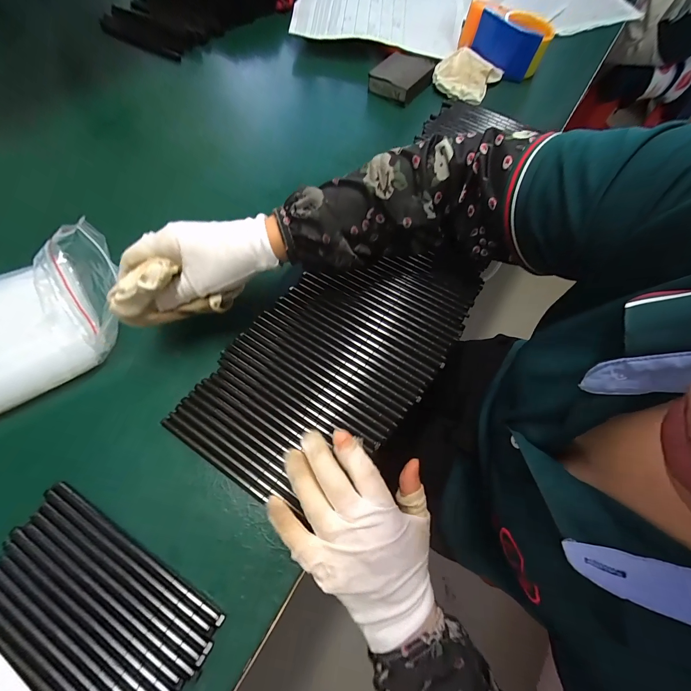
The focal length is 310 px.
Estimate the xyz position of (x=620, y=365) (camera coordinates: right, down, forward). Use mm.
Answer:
(149, 11, 169)

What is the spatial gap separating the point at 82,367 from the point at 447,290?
1.200ft

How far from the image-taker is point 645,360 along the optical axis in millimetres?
160

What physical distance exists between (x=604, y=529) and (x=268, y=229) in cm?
29.8

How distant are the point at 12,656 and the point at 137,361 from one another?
0.733 feet

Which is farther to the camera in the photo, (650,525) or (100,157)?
(100,157)

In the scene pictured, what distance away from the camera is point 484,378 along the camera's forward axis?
0.502m

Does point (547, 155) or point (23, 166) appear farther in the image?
point (23, 166)

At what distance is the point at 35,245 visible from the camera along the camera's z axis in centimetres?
174.9

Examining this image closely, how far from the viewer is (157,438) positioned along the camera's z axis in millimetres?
319

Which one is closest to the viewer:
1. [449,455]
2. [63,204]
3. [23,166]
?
[449,455]

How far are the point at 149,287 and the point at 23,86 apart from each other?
5.729ft

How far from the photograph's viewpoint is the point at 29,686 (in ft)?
0.685

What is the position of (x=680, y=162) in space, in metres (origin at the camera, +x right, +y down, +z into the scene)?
(0.174, -0.095, 0.161)

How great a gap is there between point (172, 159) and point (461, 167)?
1620 millimetres

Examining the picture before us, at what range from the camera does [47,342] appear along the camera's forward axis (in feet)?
0.898

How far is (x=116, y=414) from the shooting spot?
31.0 centimetres

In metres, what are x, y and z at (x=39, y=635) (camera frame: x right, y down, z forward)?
(-0.215, 0.204, 0.220)

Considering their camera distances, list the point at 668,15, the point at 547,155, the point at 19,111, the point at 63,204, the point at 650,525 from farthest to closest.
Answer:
the point at 63,204 → the point at 19,111 → the point at 668,15 → the point at 547,155 → the point at 650,525

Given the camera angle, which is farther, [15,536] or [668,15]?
[668,15]

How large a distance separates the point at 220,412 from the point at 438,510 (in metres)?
0.309

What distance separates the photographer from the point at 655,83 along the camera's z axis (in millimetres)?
1121

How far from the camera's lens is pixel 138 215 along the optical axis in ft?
5.530
